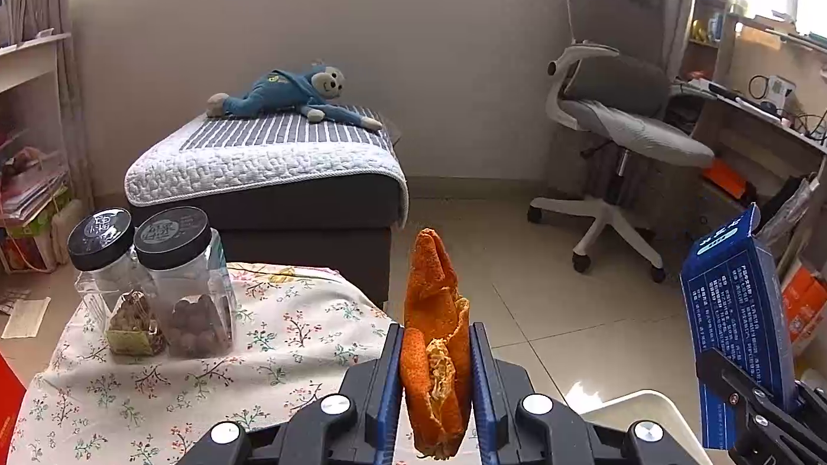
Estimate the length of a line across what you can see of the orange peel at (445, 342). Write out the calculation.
True size: about 1.9 cm
Edge pixels: (403, 344), (469, 342)
Size in the image = sqrt((469 - 403)^2 + (344 - 342)^2) = 66 px
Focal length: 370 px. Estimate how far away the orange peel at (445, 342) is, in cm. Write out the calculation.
Distance from the camera = focal length * true size / size in the image = 370 * 1.9 / 66 = 10.7 cm
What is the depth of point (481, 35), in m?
1.11
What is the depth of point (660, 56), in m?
1.10
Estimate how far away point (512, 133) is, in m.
1.36
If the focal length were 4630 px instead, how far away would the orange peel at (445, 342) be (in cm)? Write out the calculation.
Distance from the camera = focal length * true size / size in the image = 4630 * 1.9 / 66 = 133.3 cm
